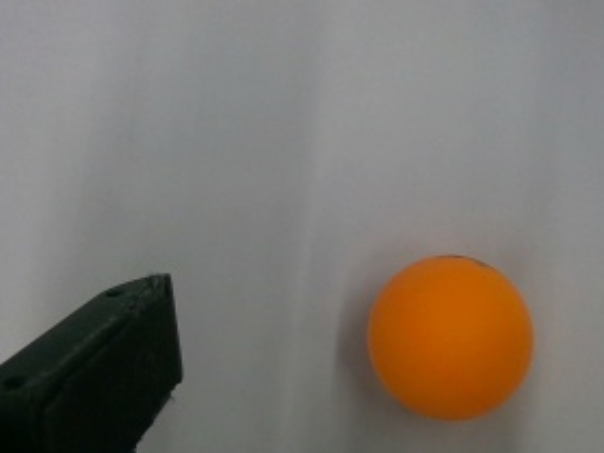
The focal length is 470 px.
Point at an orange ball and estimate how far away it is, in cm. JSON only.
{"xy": [451, 319], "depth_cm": 10.3}
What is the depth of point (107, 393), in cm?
6.6
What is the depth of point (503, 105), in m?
0.14
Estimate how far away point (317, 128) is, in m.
0.15
